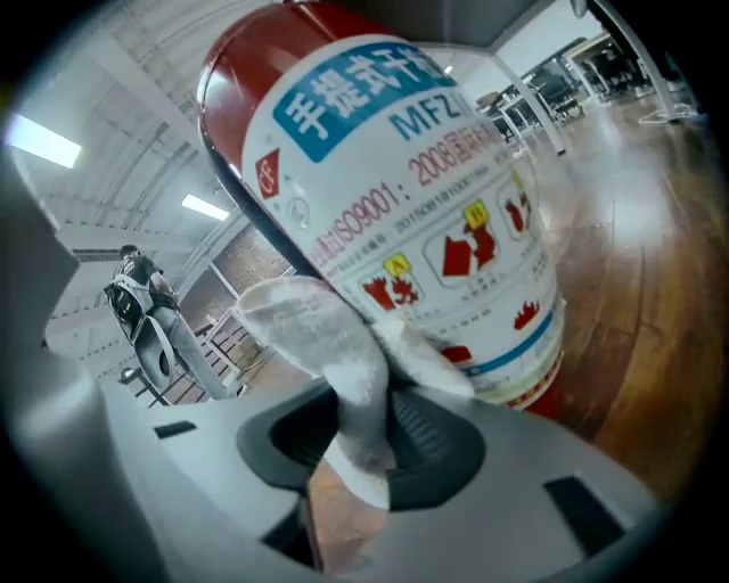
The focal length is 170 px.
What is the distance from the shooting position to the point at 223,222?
9.749 ft

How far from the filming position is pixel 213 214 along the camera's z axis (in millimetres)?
2351

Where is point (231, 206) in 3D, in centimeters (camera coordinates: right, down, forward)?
(-294.4, -183.6, 306.9)

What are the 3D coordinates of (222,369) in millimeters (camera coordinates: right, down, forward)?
(-2238, 1283, 2128)

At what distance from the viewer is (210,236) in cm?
290.5

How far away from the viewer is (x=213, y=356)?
2.12m

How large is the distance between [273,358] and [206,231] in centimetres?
382.0

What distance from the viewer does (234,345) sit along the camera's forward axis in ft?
8.82

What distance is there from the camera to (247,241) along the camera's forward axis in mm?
3519

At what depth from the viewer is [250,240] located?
352.7 centimetres

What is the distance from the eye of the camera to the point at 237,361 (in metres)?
2.21

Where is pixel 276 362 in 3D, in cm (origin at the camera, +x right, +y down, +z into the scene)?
(-64.1, 54.2, 112.6)

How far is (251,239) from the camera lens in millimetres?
3529
